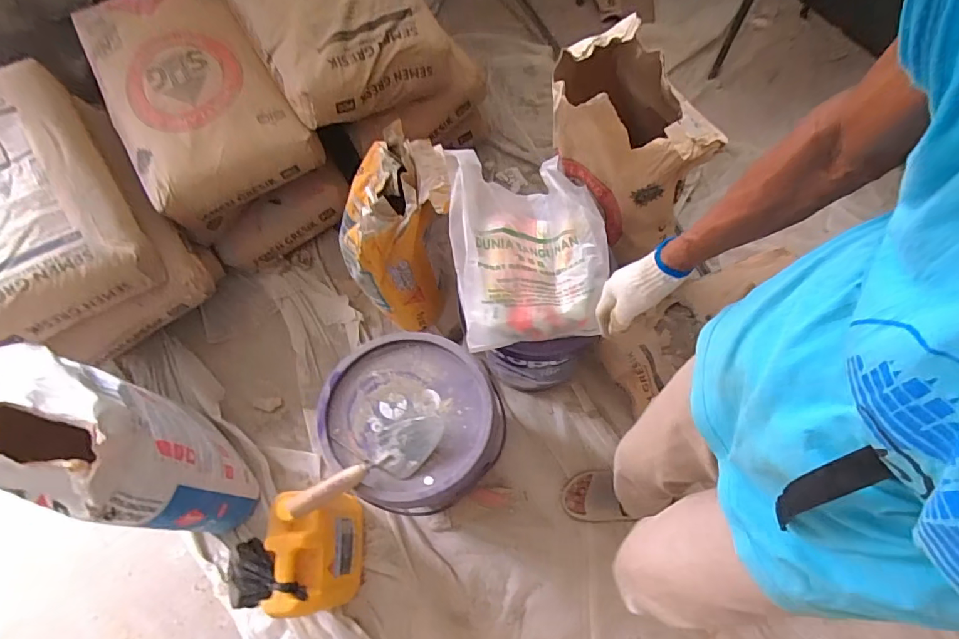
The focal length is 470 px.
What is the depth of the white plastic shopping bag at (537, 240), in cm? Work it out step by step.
Edge pixels: (472, 153), (474, 354)
Real span ≈ 35.7 cm
Span in pixels = √((474 - 472)² + (354 - 153)²) = 201 px
Depth = focal length × real span / span in pixels = 470 × 35.7 / 201 = 83.5 cm
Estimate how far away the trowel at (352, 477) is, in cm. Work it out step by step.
Edge pixels: (293, 519), (437, 415)
Real span ≈ 29.5 cm
Span in pixels = √((437 - 293)² + (519 - 415)²) = 178 px
Depth = focal length × real span / span in pixels = 470 × 29.5 / 178 = 77.9 cm
